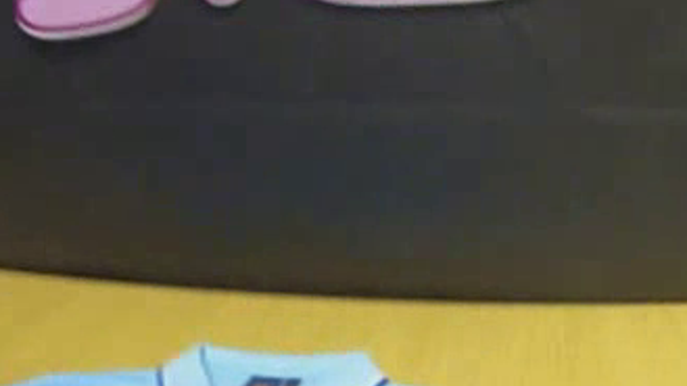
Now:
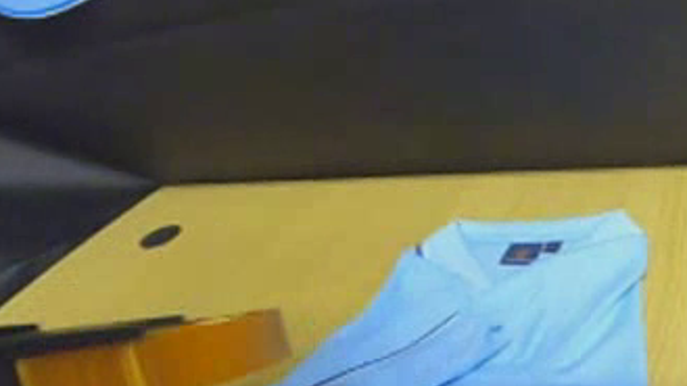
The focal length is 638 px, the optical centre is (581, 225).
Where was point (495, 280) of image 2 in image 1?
out of view
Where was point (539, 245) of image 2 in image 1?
[279, 380]
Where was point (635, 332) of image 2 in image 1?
out of view
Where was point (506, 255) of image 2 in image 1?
out of view
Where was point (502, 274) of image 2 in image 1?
out of view
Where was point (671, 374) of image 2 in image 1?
out of view
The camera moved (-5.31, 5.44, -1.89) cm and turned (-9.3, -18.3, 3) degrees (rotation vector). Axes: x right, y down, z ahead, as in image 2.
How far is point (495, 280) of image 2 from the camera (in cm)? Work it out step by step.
Match in image 1: out of view, so can't triangulate
Depth ≈ 47.2 cm
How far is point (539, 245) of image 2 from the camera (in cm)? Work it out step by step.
Match in image 1: (279, 380)
Lens distortion: too large to triangulate
Depth ≈ 51.2 cm
